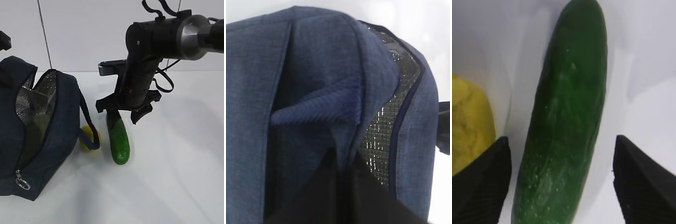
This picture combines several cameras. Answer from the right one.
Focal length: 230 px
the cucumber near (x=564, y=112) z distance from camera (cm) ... 12.5
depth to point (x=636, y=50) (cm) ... 16.2
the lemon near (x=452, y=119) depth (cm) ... 13.8
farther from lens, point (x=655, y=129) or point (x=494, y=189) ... point (x=655, y=129)
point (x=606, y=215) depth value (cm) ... 19.6
